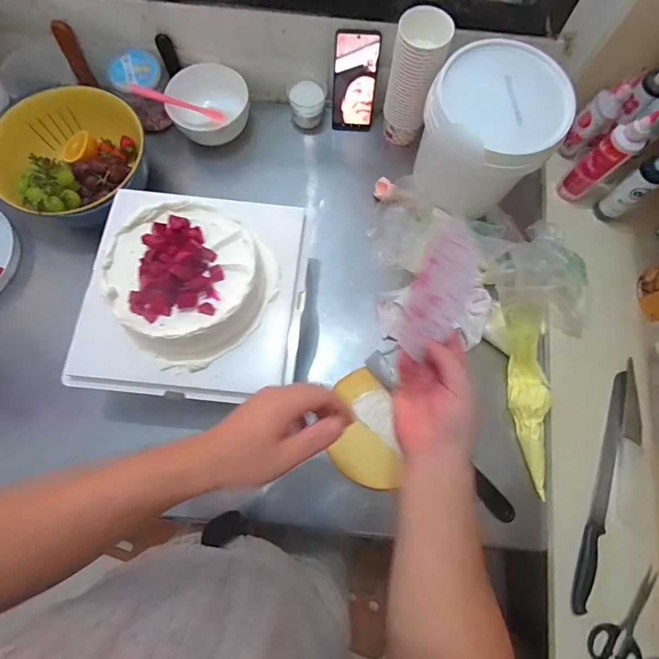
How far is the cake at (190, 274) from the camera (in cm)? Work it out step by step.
Opposite edges: (121, 227), (248, 335)
Actual size parallel to the image plane ≈ 20.8 cm
Size in pixels = √((248 − 121)² + (335 − 227)²) = 167 px
Focal length ≈ 380 px
Depth = focal length × actual size / size in pixels = 380 × 20.8 / 167 = 47.3 cm
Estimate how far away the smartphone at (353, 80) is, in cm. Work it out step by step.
Opposite edges: (358, 29), (352, 130)
Actual size parallel to the image plane ≈ 18.4 cm
Size in pixels = √((358 − 352)² + (130 − 29)²) = 101 px
Depth = focal length × actual size / size in pixels = 380 × 18.4 / 101 = 69.2 cm
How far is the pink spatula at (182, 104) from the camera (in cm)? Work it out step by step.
Opposite edges: (128, 86), (226, 119)
Actual size parallel to the image plane ≈ 19.3 cm
Size in pixels = √((226 − 128)² + (119 − 86)²) = 103 px
Depth = focal length × actual size / size in pixels = 380 × 19.3 / 103 = 71.2 cm
